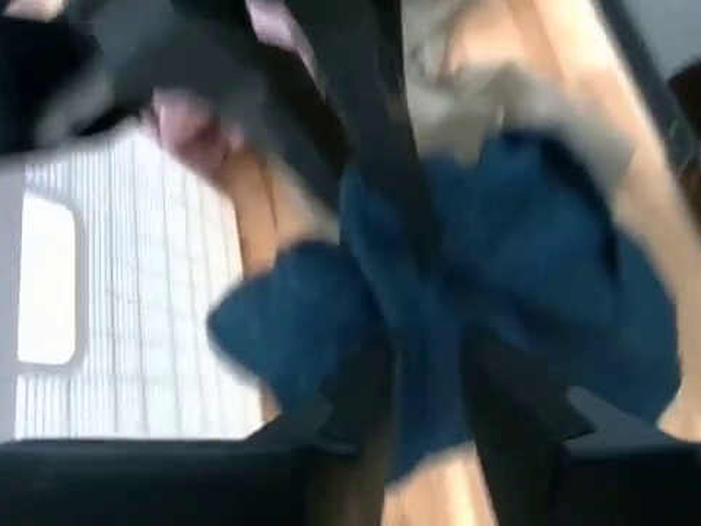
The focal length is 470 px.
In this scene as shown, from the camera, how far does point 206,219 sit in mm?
377

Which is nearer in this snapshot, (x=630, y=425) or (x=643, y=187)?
(x=630, y=425)

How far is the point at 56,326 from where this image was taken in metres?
0.233

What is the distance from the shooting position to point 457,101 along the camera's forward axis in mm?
313

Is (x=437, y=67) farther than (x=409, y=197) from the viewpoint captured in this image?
Yes

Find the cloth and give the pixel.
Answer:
[558, 278]

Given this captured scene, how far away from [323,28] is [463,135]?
225 mm

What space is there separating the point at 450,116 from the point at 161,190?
20.3 cm

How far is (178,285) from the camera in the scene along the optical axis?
32.4 centimetres

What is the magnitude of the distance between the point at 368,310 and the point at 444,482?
23.9 cm

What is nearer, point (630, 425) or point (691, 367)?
point (630, 425)

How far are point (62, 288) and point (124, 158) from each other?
0.344 feet

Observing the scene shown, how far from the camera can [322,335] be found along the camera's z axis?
0.129 metres

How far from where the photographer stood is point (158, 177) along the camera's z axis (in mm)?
339

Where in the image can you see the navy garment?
(431, 351)

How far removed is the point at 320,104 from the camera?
132 mm

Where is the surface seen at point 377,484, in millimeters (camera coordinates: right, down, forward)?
(5, 36, 77)

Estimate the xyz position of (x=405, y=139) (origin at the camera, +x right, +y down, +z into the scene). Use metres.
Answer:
(0.014, -0.032, 0.121)

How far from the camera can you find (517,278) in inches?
5.15
